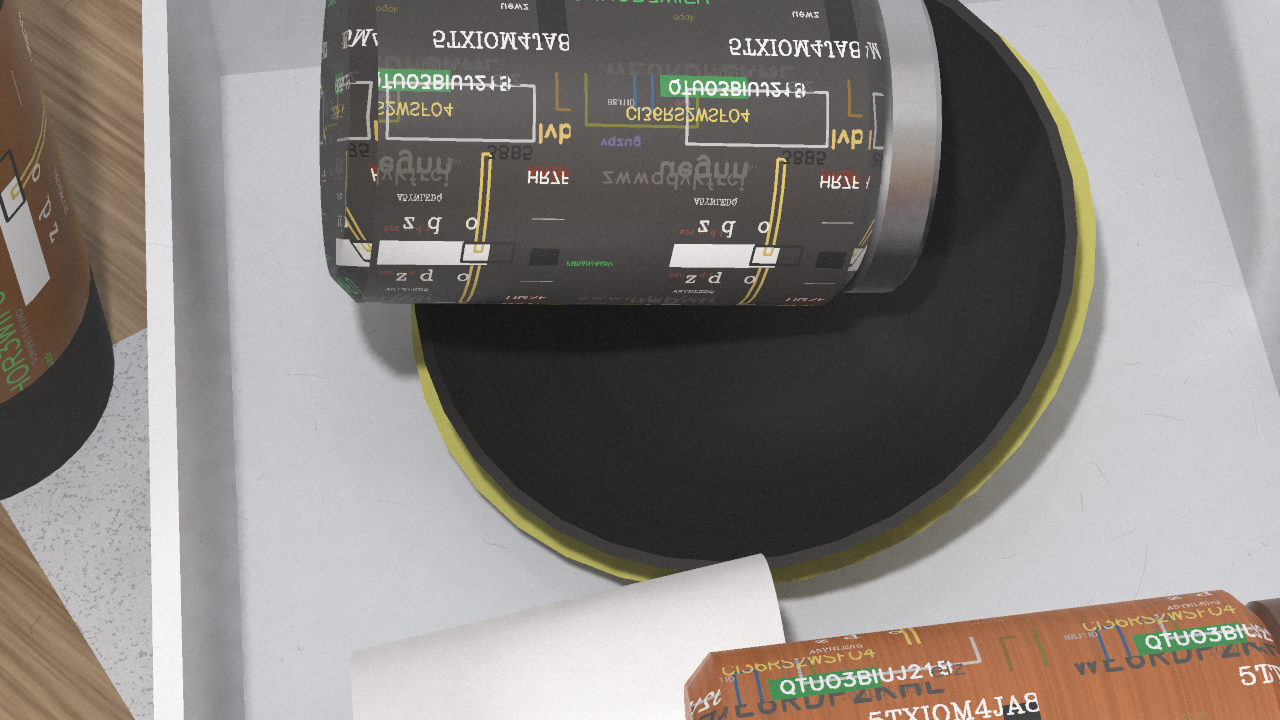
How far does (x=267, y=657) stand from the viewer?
2.404 ft

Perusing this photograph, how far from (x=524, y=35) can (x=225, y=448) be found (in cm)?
15.3

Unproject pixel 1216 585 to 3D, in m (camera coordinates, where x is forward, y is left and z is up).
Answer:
(0.741, -0.152, -0.059)

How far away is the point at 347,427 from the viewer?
2.543ft

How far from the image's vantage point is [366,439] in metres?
0.773

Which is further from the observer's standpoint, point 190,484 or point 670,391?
point 670,391

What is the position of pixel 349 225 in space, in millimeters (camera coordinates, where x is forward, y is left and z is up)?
(668, 69, 32)

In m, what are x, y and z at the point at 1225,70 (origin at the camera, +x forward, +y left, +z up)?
(0.797, -0.166, 0.082)

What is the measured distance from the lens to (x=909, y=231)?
694 mm

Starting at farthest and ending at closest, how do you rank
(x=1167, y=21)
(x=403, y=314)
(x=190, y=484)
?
1. (x=1167, y=21)
2. (x=403, y=314)
3. (x=190, y=484)

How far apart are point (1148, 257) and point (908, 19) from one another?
14.9 centimetres

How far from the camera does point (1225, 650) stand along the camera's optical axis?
568 millimetres

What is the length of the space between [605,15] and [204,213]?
144mm

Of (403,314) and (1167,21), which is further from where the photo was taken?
(1167,21)

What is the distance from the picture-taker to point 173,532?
2.024 ft

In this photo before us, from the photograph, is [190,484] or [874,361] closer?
[190,484]

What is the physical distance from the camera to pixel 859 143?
2.223 feet

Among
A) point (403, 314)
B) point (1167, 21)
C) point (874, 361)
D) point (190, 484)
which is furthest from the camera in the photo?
point (1167, 21)

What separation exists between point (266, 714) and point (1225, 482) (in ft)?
0.864

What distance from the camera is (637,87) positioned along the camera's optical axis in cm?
66.6

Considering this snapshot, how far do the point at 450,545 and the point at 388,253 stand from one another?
0.368ft

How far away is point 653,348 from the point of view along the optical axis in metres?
0.761

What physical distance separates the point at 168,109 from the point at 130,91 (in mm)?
169
